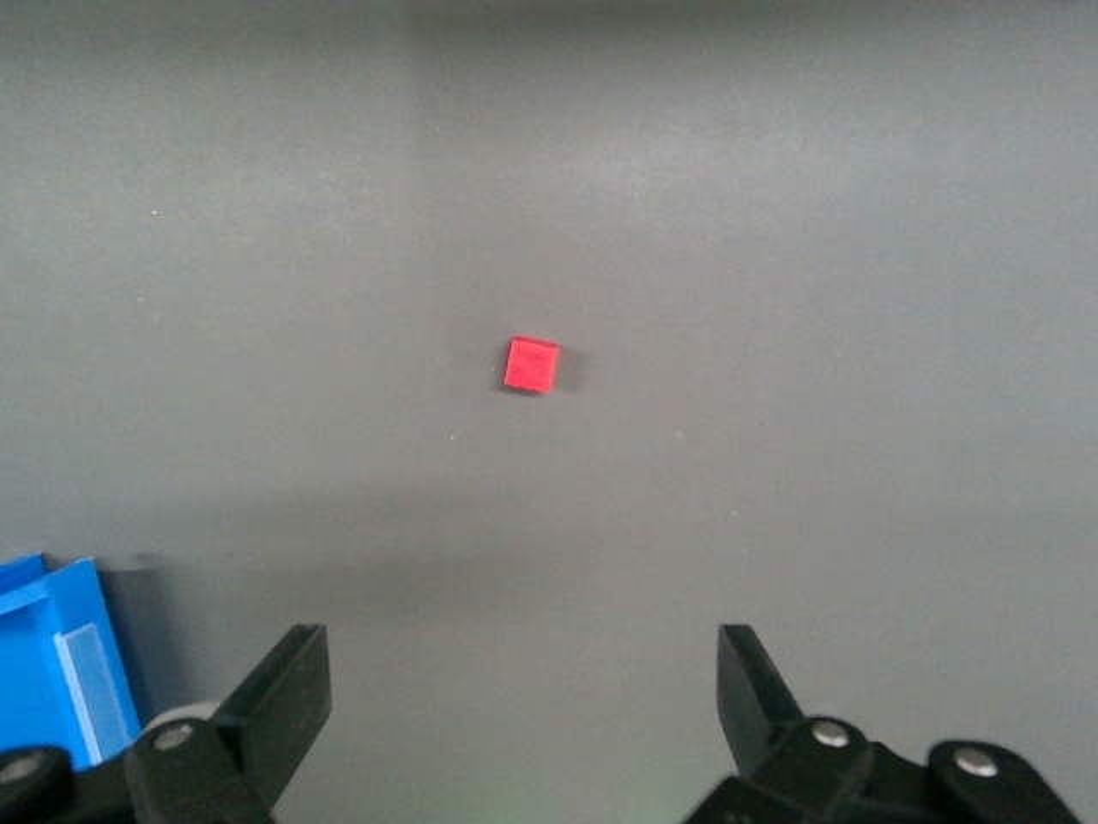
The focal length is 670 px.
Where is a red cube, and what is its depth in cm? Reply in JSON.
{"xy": [532, 361], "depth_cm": 52.9}
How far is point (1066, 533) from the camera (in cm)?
57.6
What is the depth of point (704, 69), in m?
0.51
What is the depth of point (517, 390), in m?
0.55
